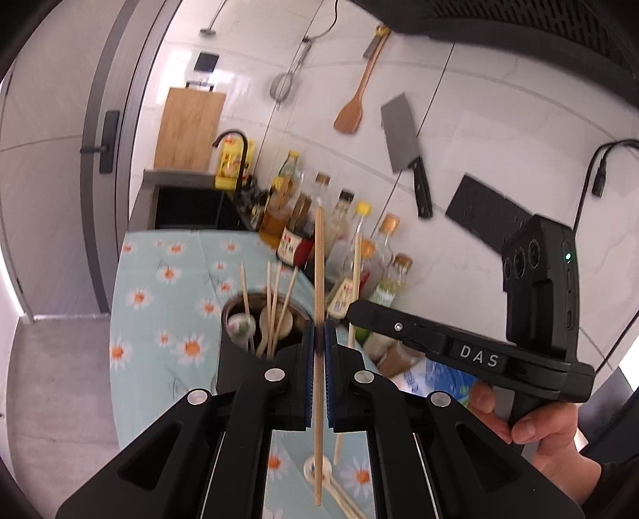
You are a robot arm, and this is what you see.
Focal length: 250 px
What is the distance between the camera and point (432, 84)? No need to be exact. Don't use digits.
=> Thirty-eight centimetres
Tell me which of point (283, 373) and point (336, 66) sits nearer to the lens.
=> Point (283, 373)
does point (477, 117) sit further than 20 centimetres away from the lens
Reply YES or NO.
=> YES
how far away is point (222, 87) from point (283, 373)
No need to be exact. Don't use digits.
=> One hundred twelve centimetres
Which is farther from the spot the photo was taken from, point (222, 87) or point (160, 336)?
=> Point (222, 87)
